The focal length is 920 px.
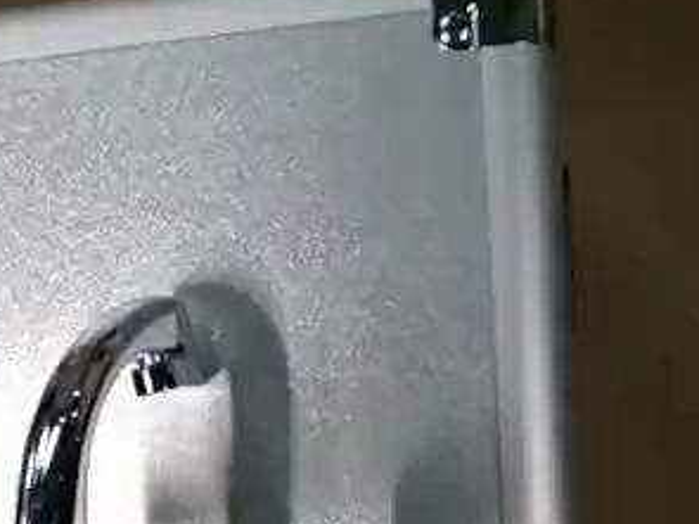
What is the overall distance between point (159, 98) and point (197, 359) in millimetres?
53

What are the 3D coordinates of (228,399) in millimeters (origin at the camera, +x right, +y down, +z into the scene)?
(-24, 27, 180)

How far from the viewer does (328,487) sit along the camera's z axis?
7.05 inches

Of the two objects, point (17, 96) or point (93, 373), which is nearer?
point (93, 373)

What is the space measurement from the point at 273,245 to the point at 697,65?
0.204 meters

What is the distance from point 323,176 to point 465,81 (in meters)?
0.031

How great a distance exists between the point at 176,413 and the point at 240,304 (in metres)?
0.026

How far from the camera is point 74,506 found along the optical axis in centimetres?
14.0

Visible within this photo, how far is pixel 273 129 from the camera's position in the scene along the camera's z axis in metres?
0.182

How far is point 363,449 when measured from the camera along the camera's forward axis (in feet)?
0.587

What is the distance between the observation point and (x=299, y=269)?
0.181m

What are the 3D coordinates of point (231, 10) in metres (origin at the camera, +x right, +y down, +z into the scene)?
(-0.024, -0.050, 0.185)

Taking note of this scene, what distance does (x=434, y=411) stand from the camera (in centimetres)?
17.8

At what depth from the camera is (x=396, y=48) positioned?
18.1 cm

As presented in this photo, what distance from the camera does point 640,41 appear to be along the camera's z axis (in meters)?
0.330

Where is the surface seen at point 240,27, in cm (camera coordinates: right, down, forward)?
(-2.2, -4.7, 18.4)

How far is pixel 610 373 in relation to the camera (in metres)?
0.325

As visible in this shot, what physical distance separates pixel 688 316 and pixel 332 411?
184 mm

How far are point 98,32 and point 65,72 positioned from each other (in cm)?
1.1

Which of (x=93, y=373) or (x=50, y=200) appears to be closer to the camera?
(x=93, y=373)
